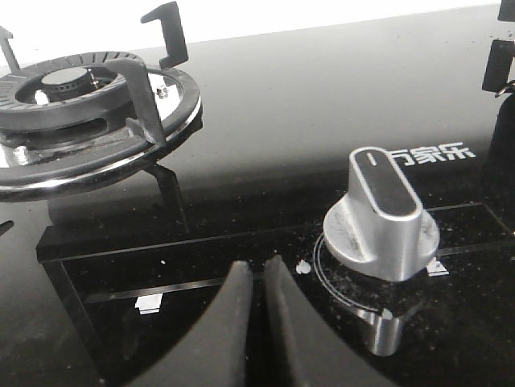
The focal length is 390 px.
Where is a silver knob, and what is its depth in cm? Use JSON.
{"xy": [382, 218], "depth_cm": 12.6}
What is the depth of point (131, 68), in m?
0.213
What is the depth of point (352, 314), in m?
0.141
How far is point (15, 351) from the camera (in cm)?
14.5
